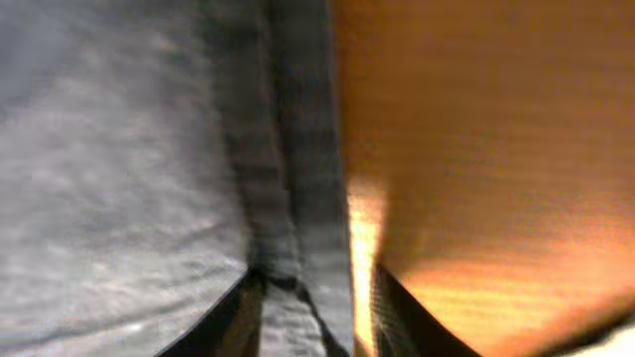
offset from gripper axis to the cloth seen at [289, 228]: 1cm left / 2cm up
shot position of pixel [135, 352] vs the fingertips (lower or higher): lower
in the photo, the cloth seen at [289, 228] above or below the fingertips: above
